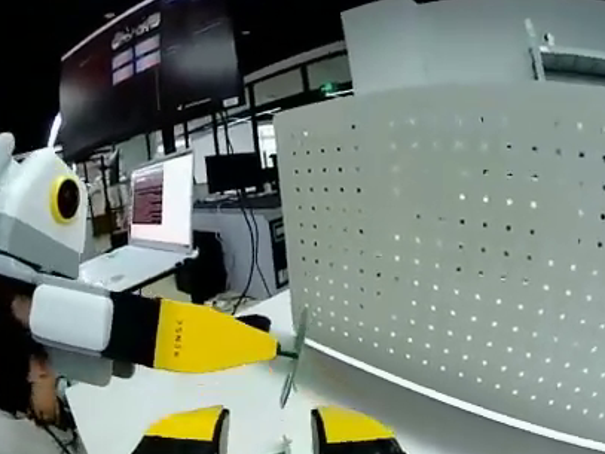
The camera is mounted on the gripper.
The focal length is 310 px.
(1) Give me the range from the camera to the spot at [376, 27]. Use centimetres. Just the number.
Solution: 259.9
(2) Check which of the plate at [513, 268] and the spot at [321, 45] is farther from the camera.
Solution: spot at [321, 45]
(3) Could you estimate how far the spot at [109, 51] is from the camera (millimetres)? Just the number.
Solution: 599
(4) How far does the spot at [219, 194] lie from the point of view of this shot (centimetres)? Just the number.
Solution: 322.7
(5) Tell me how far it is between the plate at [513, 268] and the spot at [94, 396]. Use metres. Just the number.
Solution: 0.579
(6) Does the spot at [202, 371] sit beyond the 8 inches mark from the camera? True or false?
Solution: false
